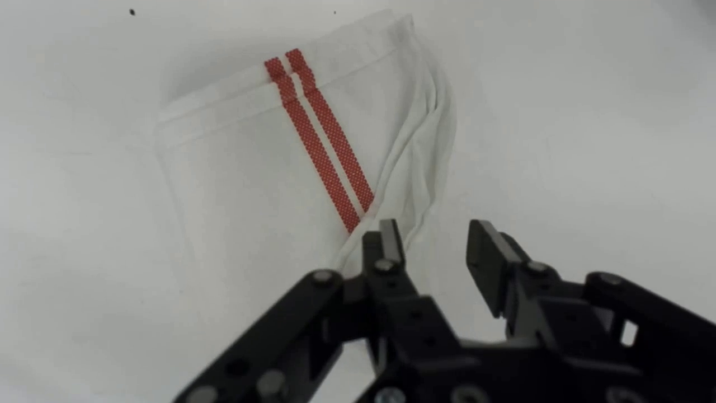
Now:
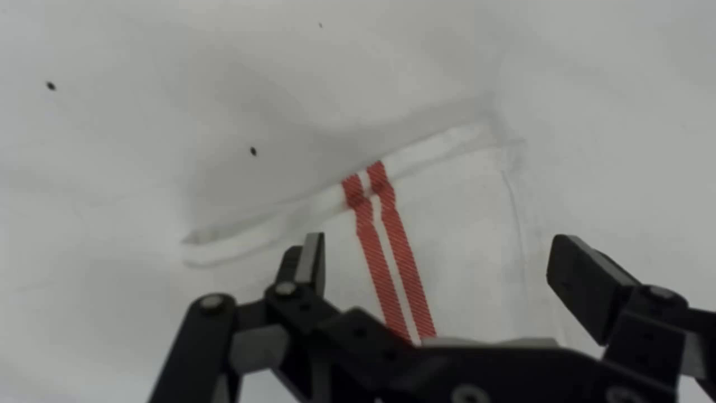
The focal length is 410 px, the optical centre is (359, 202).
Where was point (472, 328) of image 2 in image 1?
[423, 290]
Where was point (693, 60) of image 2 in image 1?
[647, 105]
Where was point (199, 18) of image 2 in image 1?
out of view
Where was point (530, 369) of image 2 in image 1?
on the gripper
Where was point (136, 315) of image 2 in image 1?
[151, 199]
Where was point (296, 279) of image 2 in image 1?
on the gripper
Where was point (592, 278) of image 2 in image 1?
on the gripper
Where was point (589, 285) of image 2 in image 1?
on the gripper
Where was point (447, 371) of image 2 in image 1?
on the gripper
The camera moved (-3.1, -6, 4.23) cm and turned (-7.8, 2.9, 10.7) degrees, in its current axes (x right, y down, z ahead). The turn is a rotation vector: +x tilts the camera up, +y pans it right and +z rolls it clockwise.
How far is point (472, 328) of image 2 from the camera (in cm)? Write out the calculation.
Same point in image 1: (423, 290)
Lens distortion: small
With the camera's turn undone = (423, 290) rotated by (7.8, -2.9, -10.7) degrees = (411, 222)
Parallax in y = 222 - 328 = -106 px
Pixels from centre = 222 - 202 = 20 px
Depth = (focal length * move down - pixels from centre * move ahead) / parallax = (410 * (-6) - 20 * 4.23) / (-106) = (-2460 - 84.6) / (-106) = -2544.6 / (-106) = 24.0 cm
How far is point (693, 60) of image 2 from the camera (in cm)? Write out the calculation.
Same point in image 1: (647, 105)
Lens distortion: small
With the camera's turn undone = (647, 105) rotated by (7.8, -2.9, -10.7) degrees = (602, -4)
Parallax in x = 602 - 693 = -91 px
Pixels from centre = 602 - 359 = 243 px
Depth = (focal length * move right - pixels from centre * move ahead) / parallax = (410 * (-3.1) - 243 * 4.23) / (-91) = (-1271 - 1027.89) / (-91) = -2298.89 / (-91) = 25.3 cm
